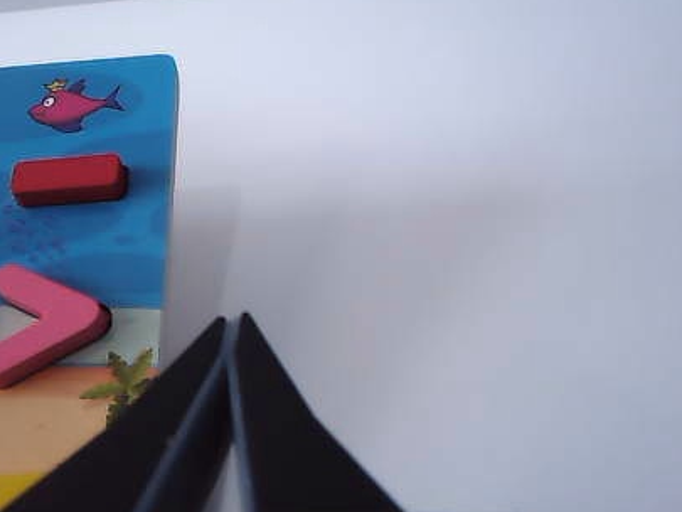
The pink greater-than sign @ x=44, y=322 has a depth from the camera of 20 centimetres.
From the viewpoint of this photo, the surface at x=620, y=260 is 29 centimetres away.
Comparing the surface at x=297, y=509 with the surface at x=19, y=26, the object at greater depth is the surface at x=19, y=26.
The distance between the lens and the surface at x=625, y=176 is 32 centimetres.
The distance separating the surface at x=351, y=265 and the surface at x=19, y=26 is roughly 37 centimetres.
